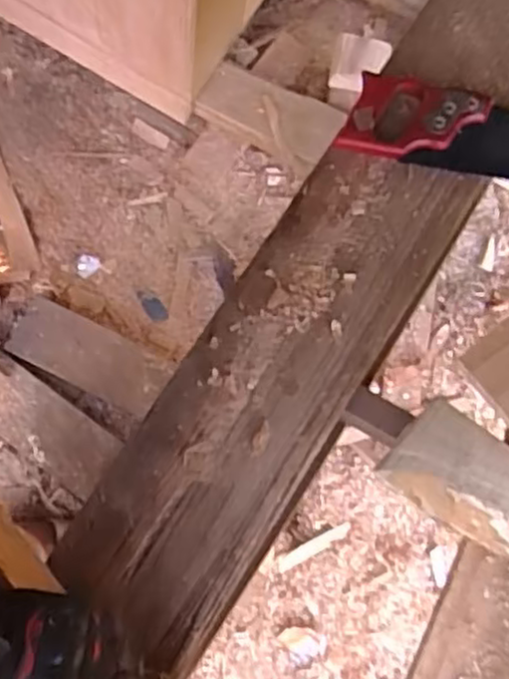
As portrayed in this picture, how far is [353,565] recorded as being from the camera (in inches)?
51.50

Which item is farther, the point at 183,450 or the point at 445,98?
the point at 445,98

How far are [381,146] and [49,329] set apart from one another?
0.81 meters

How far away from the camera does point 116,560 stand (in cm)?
62.6

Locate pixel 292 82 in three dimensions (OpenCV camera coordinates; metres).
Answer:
(0.079, -0.541, 1.527)

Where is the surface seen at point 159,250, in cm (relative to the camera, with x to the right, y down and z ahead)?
(-19.2, -17.7, 144.8)

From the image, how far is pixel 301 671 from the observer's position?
1.32 m

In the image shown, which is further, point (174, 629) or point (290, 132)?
point (290, 132)

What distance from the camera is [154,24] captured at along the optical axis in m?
1.22

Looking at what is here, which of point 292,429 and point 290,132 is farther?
point 290,132

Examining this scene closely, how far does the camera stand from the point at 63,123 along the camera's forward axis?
151.3cm

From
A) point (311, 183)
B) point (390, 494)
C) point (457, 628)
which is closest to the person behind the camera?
point (457, 628)

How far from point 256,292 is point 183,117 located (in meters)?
0.87

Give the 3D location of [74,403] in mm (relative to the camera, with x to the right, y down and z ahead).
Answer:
(-340, 122, 1336)

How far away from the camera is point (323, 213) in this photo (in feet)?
2.36

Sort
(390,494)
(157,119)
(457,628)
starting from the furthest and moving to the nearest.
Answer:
(157,119), (390,494), (457,628)

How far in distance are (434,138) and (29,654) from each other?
58.5 cm

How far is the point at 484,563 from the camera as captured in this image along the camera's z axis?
0.62m

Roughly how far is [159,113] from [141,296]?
1.281 feet

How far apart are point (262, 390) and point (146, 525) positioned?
0.16 m

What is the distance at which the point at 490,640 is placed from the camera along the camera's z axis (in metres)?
0.60

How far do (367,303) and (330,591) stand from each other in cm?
79.8

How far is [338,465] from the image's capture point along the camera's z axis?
4.249ft
